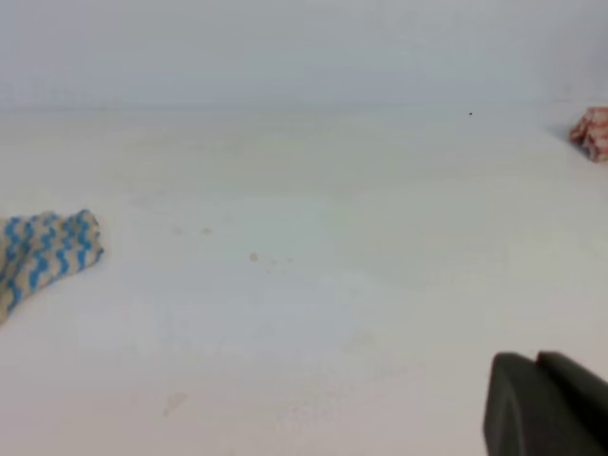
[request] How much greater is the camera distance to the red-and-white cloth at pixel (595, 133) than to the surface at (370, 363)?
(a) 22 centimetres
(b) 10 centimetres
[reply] a
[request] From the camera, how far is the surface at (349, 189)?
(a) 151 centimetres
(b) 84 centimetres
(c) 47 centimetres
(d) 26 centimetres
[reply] c
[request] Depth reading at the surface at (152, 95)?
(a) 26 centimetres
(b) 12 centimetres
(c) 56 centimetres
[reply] c
